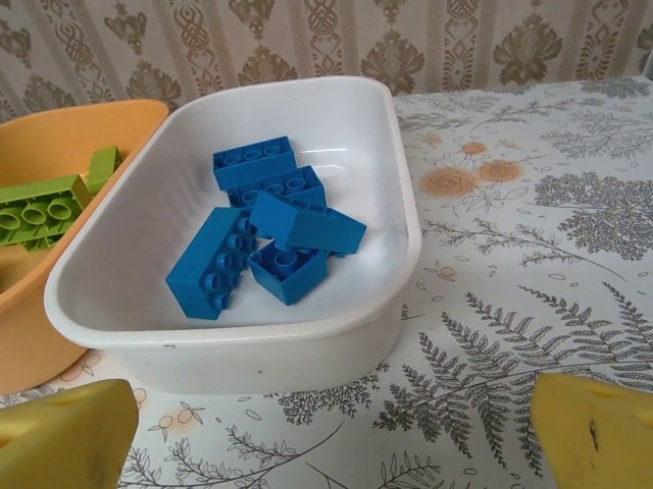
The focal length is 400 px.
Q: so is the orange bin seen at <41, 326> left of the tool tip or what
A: Yep
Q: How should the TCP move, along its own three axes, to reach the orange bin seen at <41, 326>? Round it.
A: Left 14 cm; down 4 cm; forward 8 cm
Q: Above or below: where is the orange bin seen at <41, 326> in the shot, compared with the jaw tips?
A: Above
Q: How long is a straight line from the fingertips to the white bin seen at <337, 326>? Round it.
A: 4 cm
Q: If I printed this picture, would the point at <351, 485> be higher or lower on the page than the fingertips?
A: Lower
